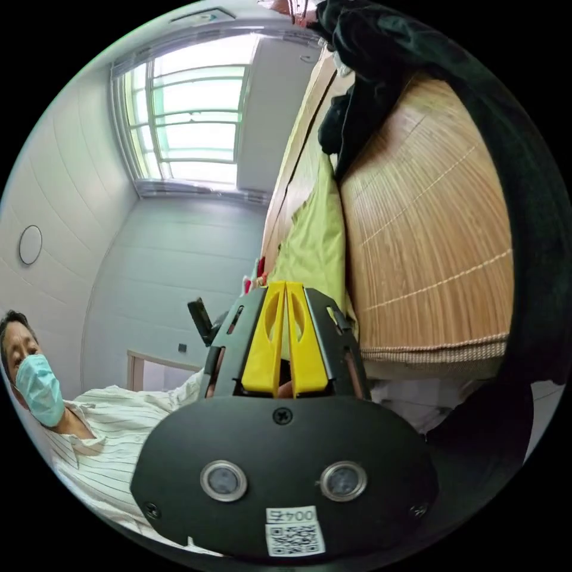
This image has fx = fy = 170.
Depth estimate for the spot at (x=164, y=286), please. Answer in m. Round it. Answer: Roughly 1.7 meters
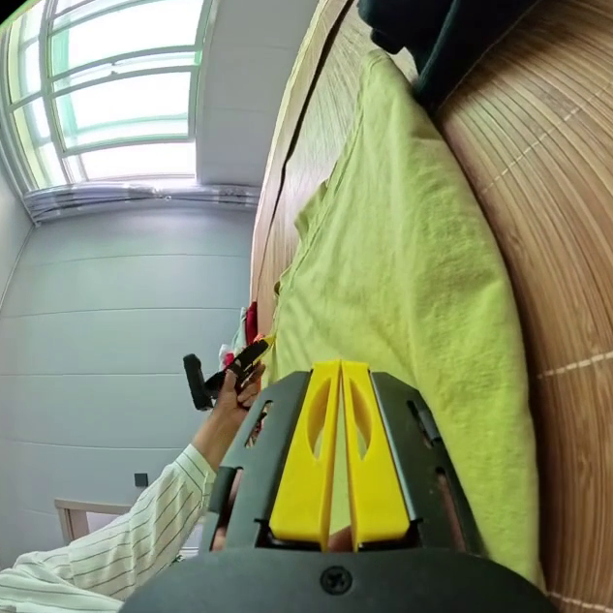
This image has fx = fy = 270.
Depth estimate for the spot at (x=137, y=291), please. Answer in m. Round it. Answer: Roughly 1.9 meters
